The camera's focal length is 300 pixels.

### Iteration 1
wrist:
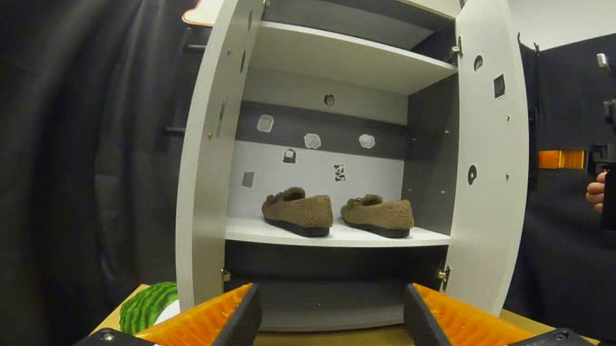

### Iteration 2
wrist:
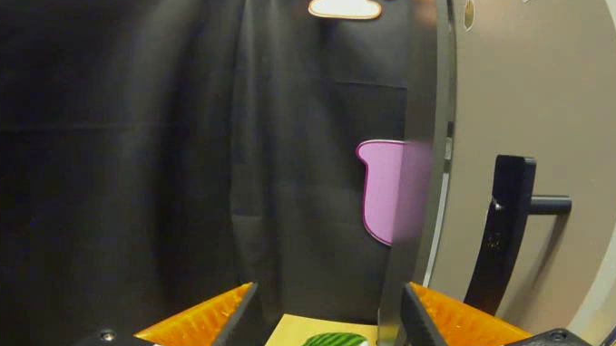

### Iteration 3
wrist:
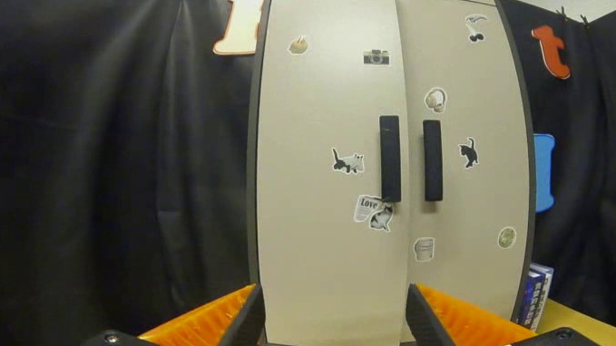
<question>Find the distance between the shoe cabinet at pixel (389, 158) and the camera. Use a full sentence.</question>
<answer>From the lens, the shoe cabinet at pixel (389, 158) is about 0.427 metres away.</answer>
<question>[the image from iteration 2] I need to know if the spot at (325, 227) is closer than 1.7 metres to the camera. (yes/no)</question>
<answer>yes</answer>
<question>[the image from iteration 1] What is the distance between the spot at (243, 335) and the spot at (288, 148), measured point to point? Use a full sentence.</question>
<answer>Going straight from the spot at (243, 335) to the spot at (288, 148) covers 0.653 metres.</answer>
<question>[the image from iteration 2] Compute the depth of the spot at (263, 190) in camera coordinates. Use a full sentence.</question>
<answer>As far as I can tell, the spot at (263, 190) is 0.691 metres from the camera.</answer>
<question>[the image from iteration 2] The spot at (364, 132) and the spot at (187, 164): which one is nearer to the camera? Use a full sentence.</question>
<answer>Of the spot at (364, 132) and the spot at (187, 164), the one in front from the camera's view is the spot at (187, 164).</answer>
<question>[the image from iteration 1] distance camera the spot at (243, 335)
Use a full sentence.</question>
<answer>Seen from the camera, the spot at (243, 335) lies at a depth of 0.111 metres.</answer>
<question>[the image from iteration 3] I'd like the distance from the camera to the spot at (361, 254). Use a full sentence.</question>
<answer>The estimated depth of the spot at (361, 254) from the camera is 0.440 metres.</answer>
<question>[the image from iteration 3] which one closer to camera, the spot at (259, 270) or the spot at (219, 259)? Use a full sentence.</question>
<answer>Looking at the spot at (259, 270) and the spot at (219, 259), the camera sits closer to the spot at (259, 270).</answer>
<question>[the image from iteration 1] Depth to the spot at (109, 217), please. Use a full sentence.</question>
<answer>From where the picture was taken, the spot at (109, 217) is about 0.675 metres away.</answer>
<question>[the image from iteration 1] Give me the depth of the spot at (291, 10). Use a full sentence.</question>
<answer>Relative to the camera, the spot at (291, 10) sits at a depth of 0.648 metres.</answer>
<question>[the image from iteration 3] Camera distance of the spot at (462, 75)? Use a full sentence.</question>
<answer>The z-distance from the camera to the spot at (462, 75) is 0.468 metres.</answer>
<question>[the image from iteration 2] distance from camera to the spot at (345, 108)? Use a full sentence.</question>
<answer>In camera coordinates, the spot at (345, 108) has a depth of 0.655 metres.</answer>
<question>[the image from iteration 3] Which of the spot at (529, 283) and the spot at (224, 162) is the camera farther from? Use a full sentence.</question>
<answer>Of the spot at (529, 283) and the spot at (224, 162), the one farther from the camera is the spot at (224, 162).</answer>
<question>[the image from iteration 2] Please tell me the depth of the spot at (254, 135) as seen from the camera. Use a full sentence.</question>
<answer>The distance from the camera to the spot at (254, 135) is 0.663 metres.</answer>
